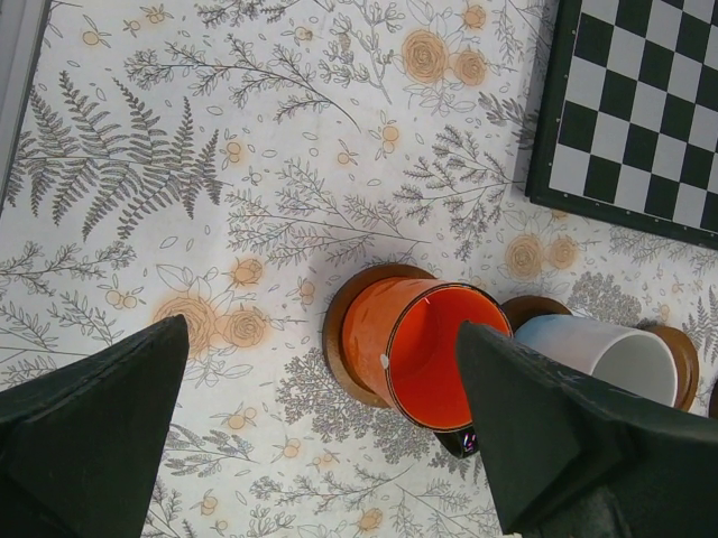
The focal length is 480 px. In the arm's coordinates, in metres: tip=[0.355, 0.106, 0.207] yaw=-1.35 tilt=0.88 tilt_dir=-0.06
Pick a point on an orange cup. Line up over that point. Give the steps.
Orange cup: at (412, 339)
Spot straight below the gripper: (237, 291)
Offset right in the picture ≈ 0.129 m
Offset up in the picture ≈ -0.038 m
Picture right, in the arm's axes = (cos(yaw), sin(yaw)) = (cos(-1.35), sin(-1.35)) = (0.219, -0.976)
Picture up, in the arm's axes = (-sin(yaw), cos(yaw)) = (0.976, 0.219)
Move = offset right · picture right + offset up · picture up = 0.129 · (0.219, -0.976) + (-0.038) · (0.976, 0.219) = (-0.009, -0.134) m
New position = tip + move = (0.355, 0.106) + (-0.009, -0.134) = (0.346, -0.028) m
Length of the move = √((-0.009)² + (-0.134)²) = 0.134 m
Lined up before the move (within 0.02 m)? 0.134 ≥ 0.02, so no
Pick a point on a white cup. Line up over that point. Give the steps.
White cup: at (619, 353)
Spot straight below the gripper: (237, 291)
Offset right in the picture ≈ 0.264 m
Offset up in the picture ≈ -0.047 m
Picture right, in the arm's axes = (cos(yaw), sin(yaw)) = (cos(-1.35), sin(-1.35)) = (0.219, -0.976)
Picture up, in the arm's axes = (-sin(yaw), cos(yaw)) = (0.976, 0.219)
Move = offset right · picture right + offset up · picture up = 0.264 · (0.219, -0.976) + (-0.047) · (0.976, 0.219) = (0.012, -0.268) m
New position = tip + move = (0.355, 0.106) + (0.012, -0.268) = (0.367, -0.162) m
Length of the move = √(0.012² + (-0.268)²) = 0.268 m
Lined up before the move (within 0.02 m)? 0.268 ≥ 0.02, so no
